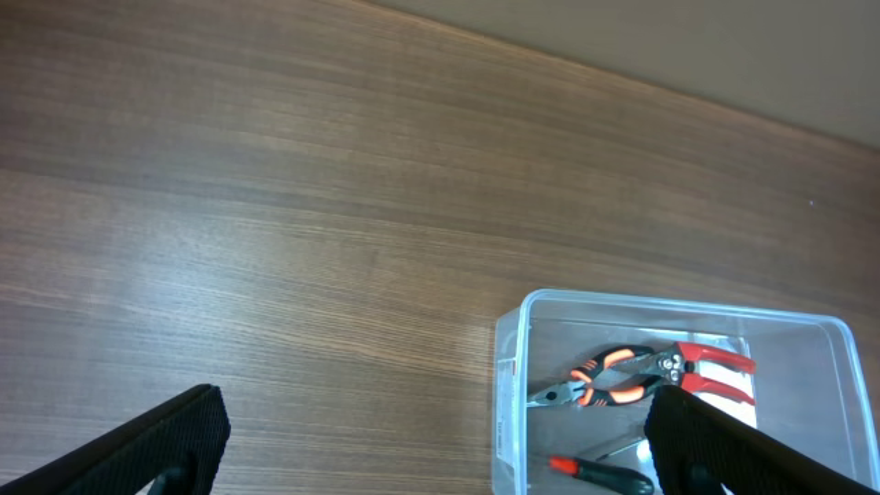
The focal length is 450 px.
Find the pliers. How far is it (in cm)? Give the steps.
Pixel: (667, 366)
Endpoints: (641, 346), (641, 399)
Apparent size = 399 - 346 = 53 px
True size ~ 5.1 cm
Depth = focal length * true size / apparent size = 450 * 5.1 / 53 = 43.3 cm
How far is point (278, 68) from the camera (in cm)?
45.7
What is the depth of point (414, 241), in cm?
43.8
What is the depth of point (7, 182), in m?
0.379
